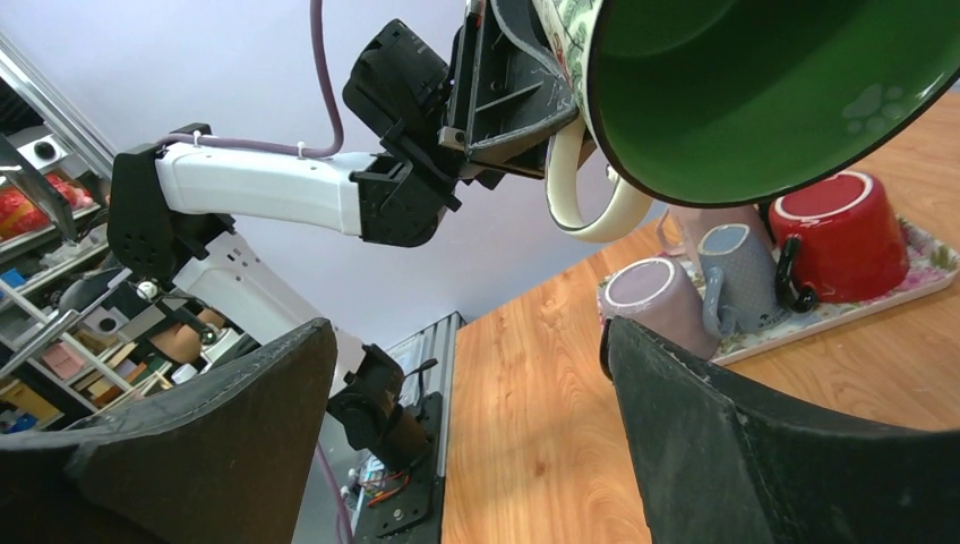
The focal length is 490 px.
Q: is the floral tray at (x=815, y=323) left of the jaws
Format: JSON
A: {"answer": false}
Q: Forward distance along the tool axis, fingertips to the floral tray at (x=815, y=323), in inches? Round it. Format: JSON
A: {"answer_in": 6}
